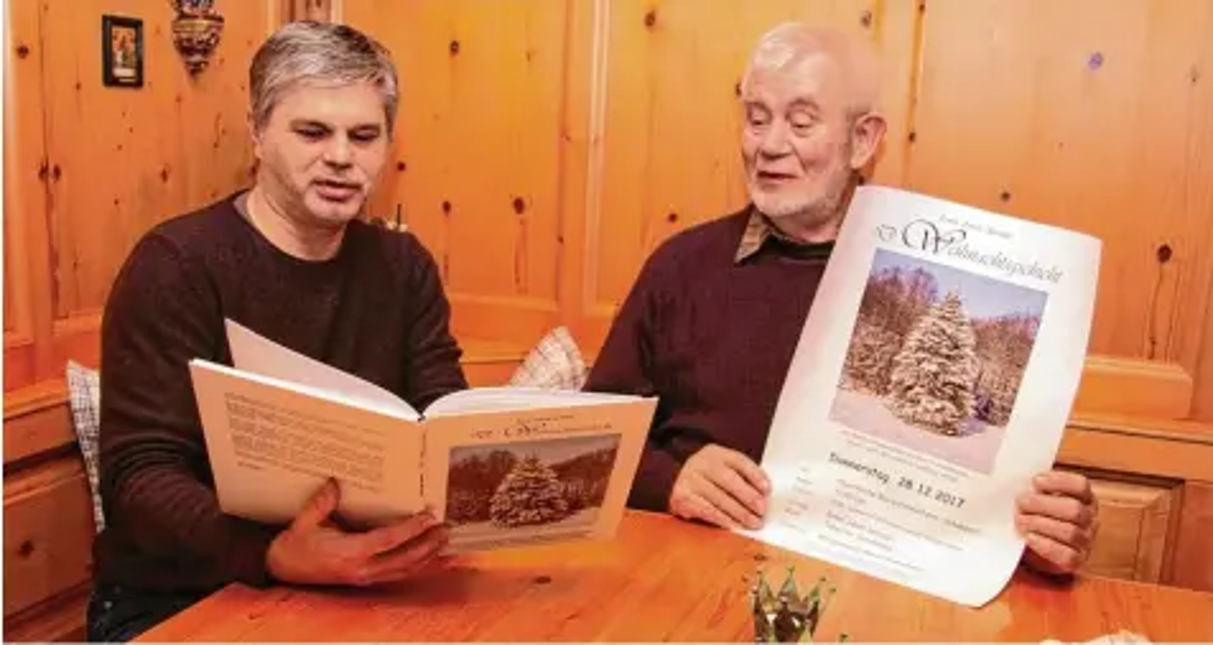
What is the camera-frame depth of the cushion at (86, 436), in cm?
180.2
